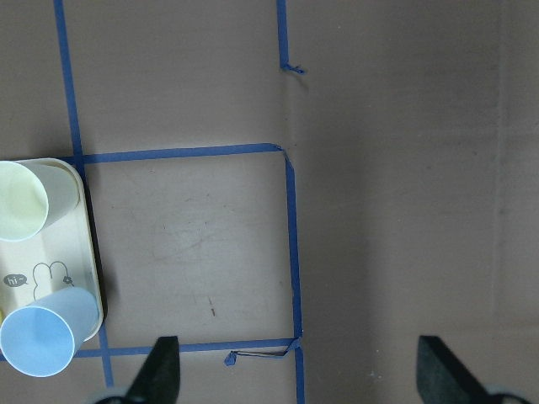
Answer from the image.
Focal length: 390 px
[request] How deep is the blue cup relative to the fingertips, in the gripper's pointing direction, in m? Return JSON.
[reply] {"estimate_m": 0.267}
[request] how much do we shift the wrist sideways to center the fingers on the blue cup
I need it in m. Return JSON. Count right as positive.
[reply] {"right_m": -0.274}
